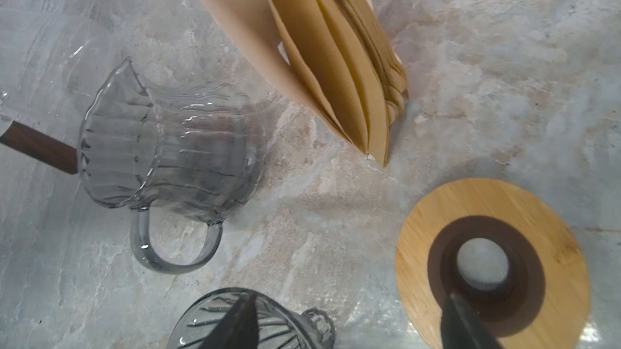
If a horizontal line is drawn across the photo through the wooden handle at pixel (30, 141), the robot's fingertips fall below it.
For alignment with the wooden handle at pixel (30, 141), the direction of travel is left.
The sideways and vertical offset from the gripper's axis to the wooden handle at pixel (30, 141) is 28 centimetres left and 5 centimetres down.
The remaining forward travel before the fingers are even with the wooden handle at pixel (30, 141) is 19 centimetres.
